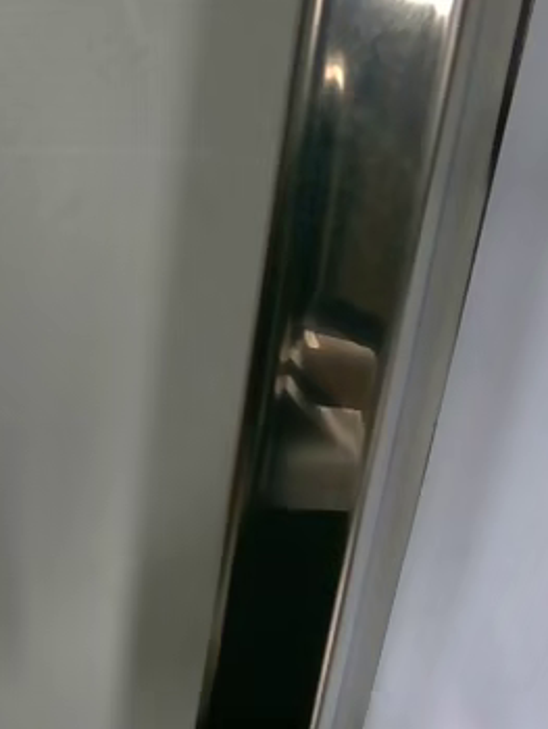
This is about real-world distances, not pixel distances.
The direct distance between pixel x=13, y=705 and pixel x=451, y=409 works out to 7.4 cm.
The vector from pixel x=403, y=44 to pixel x=121, y=221 has a length of 4.1 cm.
The depth of pixel x=403, y=44 is 6.5 cm.
Along the camera's viewing axis, pixel x=451, y=409 is 10.2 cm out.
Pixel x=13, y=705 has a depth from the camera of 11.2 cm.
Pixel x=503, y=473 lies at a distance from pixel x=146, y=136 of about 5.8 cm.
The photo places pixel x=121, y=221 at a depth of 9.5 cm.
